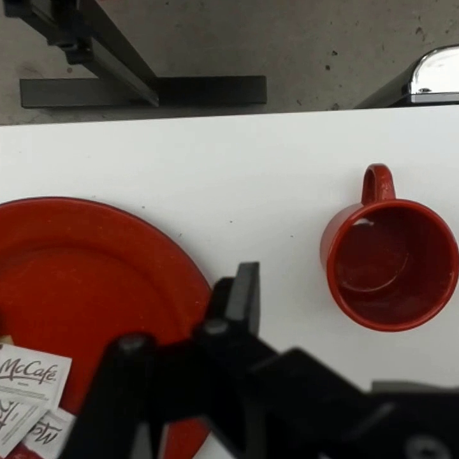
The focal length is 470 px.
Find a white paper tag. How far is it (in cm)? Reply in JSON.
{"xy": [23, 377], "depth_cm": 37.5}
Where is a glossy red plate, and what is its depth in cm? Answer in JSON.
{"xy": [83, 276], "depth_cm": 38.0}
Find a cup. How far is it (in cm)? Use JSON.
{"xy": [389, 249], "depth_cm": 39.0}
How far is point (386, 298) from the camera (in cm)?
38.1
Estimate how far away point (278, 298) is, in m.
0.395
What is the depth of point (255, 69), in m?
1.316
